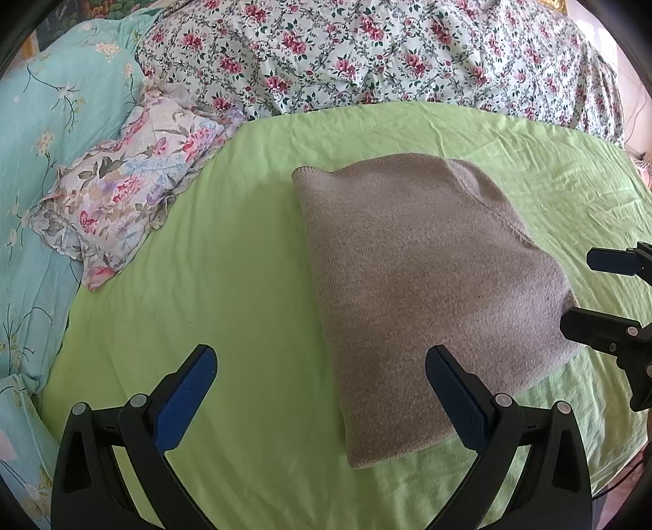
**Does the point at (x=182, y=315) lie farther from the camera than the point at (x=447, y=206)? Answer yes or no.**
yes

**Tell me the distance from the camera to the point at (x=484, y=400). Measure in inches. Digits only.**
2.6

**Please compute the straight-line distance between the point at (x=484, y=400) and the point at (x=182, y=315). Measure in inches. Digits only.**
11.3

